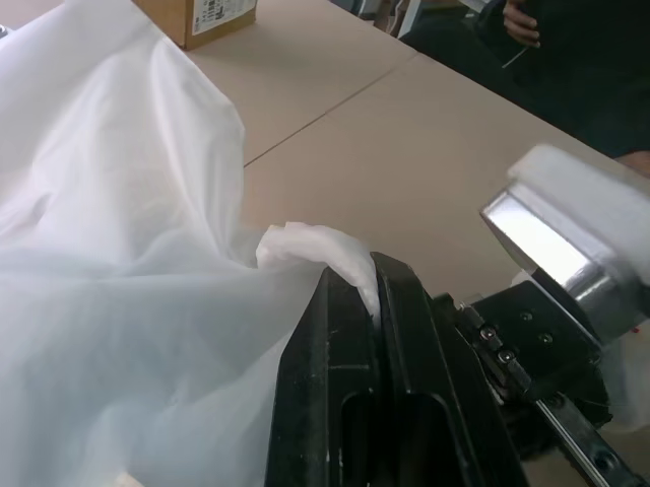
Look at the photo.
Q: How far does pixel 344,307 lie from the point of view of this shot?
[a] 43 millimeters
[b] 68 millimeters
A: [b]
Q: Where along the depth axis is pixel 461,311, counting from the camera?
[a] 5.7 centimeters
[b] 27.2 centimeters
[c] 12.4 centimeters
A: [c]
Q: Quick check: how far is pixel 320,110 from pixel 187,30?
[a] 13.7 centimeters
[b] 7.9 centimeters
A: [a]
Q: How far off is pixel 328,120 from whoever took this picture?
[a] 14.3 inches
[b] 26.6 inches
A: [a]
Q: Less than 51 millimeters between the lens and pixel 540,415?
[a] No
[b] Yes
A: [a]
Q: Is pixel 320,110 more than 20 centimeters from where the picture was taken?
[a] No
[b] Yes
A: [b]
